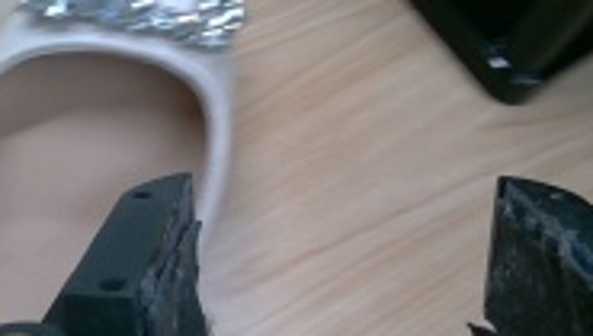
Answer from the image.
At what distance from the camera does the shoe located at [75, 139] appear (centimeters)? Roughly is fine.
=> 20 centimeters.
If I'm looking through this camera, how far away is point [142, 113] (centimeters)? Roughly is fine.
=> 20 centimeters.
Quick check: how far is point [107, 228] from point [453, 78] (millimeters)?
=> 192 millimeters.
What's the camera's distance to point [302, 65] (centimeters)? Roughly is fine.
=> 24 centimeters.
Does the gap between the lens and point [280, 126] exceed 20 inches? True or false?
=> False.
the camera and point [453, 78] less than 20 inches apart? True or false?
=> True.
